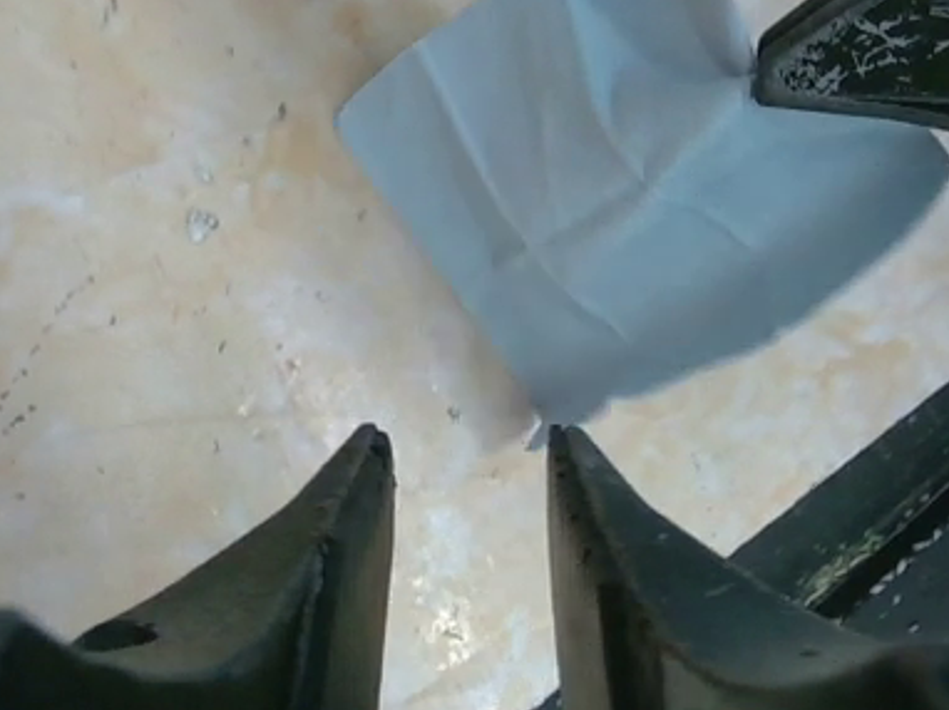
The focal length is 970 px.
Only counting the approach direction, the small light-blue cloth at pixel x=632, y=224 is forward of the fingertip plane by 88 mm.
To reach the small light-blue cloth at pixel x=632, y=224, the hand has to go right.
